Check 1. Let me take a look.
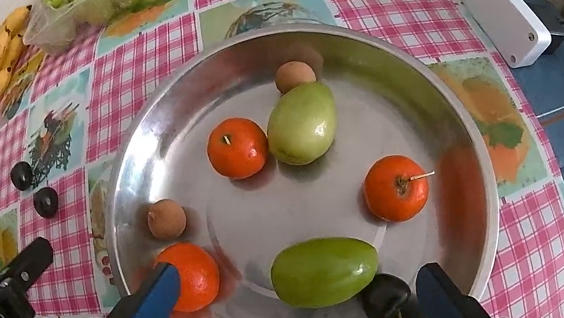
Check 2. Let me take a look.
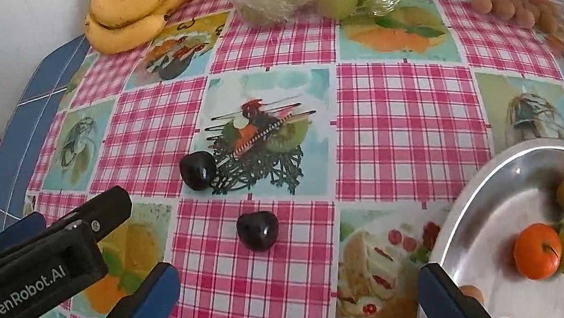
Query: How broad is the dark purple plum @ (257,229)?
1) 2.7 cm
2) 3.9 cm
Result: 1
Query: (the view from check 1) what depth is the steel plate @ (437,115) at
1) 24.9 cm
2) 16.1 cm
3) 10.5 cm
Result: 2
